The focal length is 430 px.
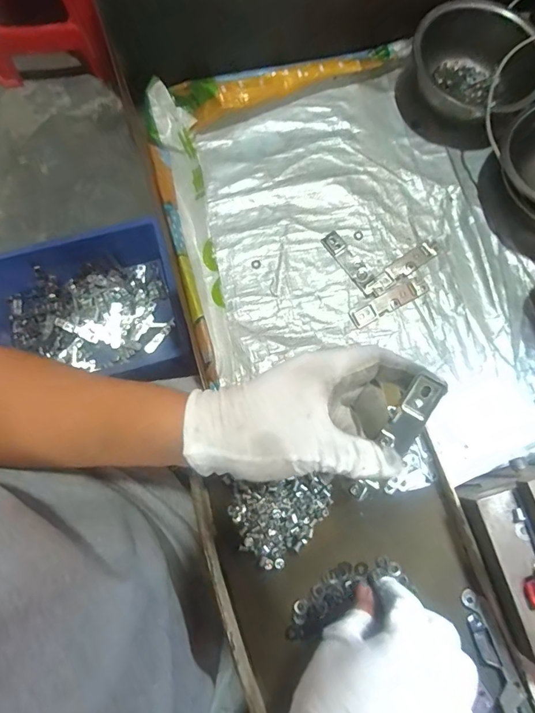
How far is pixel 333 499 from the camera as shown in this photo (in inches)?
13.54

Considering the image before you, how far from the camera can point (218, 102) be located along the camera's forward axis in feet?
1.57

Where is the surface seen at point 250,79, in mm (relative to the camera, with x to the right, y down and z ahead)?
(-19, -309, 482)

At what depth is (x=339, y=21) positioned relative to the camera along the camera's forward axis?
18.75 inches

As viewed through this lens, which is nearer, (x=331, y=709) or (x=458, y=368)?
(x=331, y=709)

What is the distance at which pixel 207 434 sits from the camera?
0.25 metres

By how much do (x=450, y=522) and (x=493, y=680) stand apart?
4.27 inches

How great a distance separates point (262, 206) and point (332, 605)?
0.39m

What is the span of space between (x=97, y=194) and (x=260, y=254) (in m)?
1.01

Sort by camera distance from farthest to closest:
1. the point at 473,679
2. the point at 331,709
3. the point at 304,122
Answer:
the point at 304,122 > the point at 473,679 > the point at 331,709

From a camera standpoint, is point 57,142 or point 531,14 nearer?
point 531,14

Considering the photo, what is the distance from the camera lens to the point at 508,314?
446 mm

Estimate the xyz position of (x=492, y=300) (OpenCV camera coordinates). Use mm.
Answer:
(235, -58, 451)

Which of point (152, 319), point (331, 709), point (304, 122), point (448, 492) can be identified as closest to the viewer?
point (331, 709)

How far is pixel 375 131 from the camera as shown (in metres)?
0.51

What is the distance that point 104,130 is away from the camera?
4.166 ft

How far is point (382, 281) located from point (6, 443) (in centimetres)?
36.8

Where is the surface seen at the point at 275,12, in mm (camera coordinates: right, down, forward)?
(8, -362, 455)

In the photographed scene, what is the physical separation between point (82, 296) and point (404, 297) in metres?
0.92

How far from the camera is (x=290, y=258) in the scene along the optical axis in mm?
467

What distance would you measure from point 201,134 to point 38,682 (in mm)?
506

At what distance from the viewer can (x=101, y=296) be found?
1.13m

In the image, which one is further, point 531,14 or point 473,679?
point 531,14
